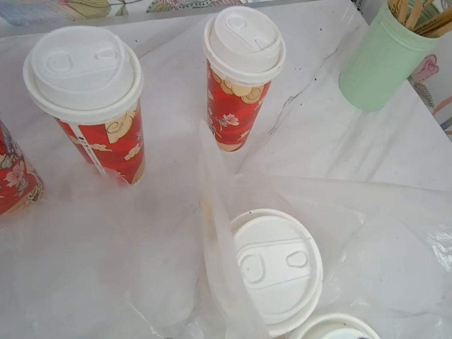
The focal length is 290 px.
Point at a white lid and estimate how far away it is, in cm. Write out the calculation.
Location: (243, 37)
Endpoints: (205, 30), (284, 59)
Apparent size = √((284 − 205)² + (59 − 30)²) = 84 px
Physical size ≈ 8.6 cm
Distance from the camera = focal length × physical size ÷ apparent size = 290 × 8.6 ÷ 84 = 29.7 cm
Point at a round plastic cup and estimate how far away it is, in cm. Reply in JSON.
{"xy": [277, 252], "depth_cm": 21.6}
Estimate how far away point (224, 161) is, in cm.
43.6
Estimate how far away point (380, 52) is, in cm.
45.4
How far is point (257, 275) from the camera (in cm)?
20.7
